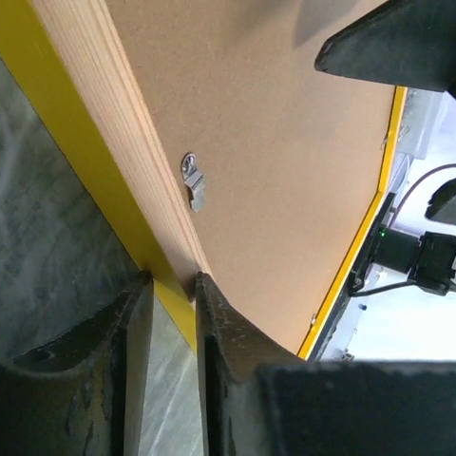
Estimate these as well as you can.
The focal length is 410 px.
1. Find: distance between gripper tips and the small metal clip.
The Euclidean distance from the gripper fingertips to the small metal clip is 3.8 cm.
